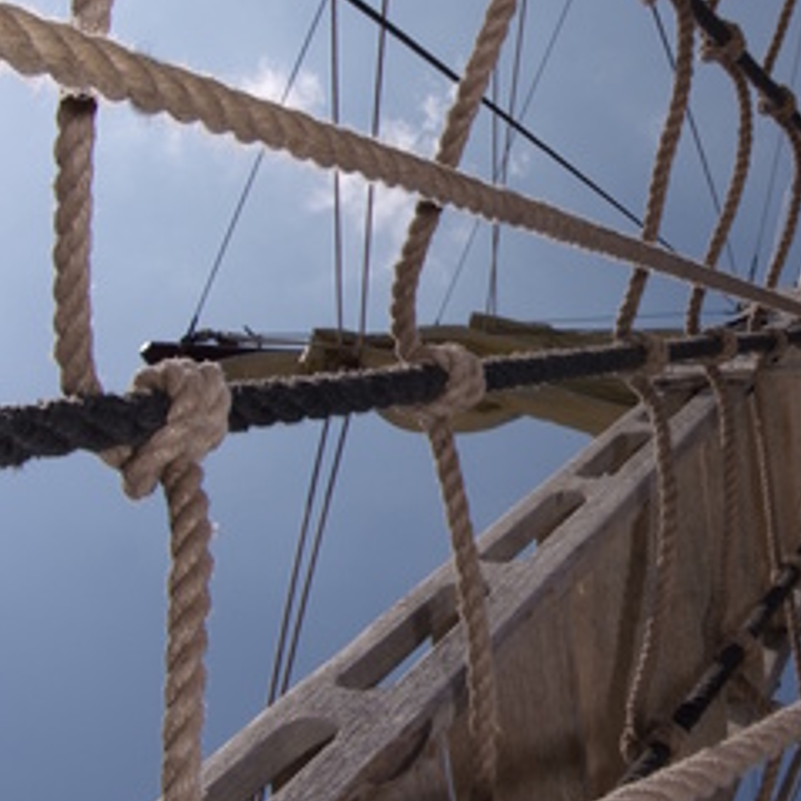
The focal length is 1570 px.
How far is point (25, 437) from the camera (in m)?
0.60
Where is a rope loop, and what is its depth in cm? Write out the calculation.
Position in the image: (182, 420)
Endpoints: (135, 497), (209, 366)
Size in the image = √((209 − 135)² + (497 − 366)²) = 150 px
Actual size ≈ 6.5 cm
Distance from the camera = focal length × actual size / size in the image = 1570 × 6.5 / 150 = 68.0 cm
